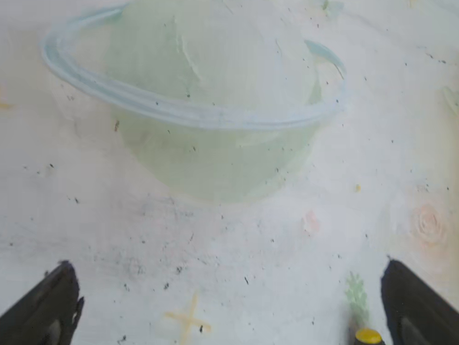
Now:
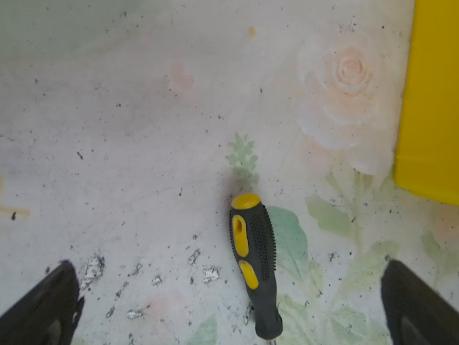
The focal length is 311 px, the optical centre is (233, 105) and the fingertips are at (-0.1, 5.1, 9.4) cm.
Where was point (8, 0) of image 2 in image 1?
[209, 157]
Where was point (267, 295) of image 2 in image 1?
out of view
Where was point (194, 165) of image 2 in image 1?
[323, 297]
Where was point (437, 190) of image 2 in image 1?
out of view
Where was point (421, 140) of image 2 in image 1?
out of view
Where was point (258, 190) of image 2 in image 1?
[369, 326]
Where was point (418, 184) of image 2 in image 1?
out of view
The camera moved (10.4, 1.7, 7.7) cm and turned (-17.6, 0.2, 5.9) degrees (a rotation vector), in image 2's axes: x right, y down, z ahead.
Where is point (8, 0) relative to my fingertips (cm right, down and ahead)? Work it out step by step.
Match in image 1: (209, 157)
Lens distortion: small
Without the rotation = (209, 157) rotated by (17.6, -0.2, -5.9) degrees = (209, 63)
Parallax in x = 209 - 8 = 201 px
Pixels from centre = 209 - 233 = -24 px
Depth = (focal length · move right - pixels from centre · move ahead) / parallax = (311 · 10.4 - (-24) · 7.7) / 201 = (3234.4 - (-184.8)) / 201 = 3419.2 / 201 = 17.0 cm
Right of the camera ≈ -12.4 cm
Down from the camera ≈ -5.4 cm
From the fingertips = (right, down, depth) - fingertips = (-12.4, -5.4, 17.0) - (-0.1, 5.1, 9.4) = (-12.3, -10.5, 7.6) cm
Between the fingers? no
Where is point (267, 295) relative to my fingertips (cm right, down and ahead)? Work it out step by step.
Match in image 1: out of view, so can't triangulate
Depth ≈ 18.6 cm
Right of the camera ≈ 2.1 cm
Down from the camera ≈ 10.6 cm
From the fingertips = (right, down, depth) - fingertips = (2.1, 10.6, 18.6) - (-0.1, 5.1, 9.4) = (2.2, 5.5, 9.2) cm
Between the fingers? no
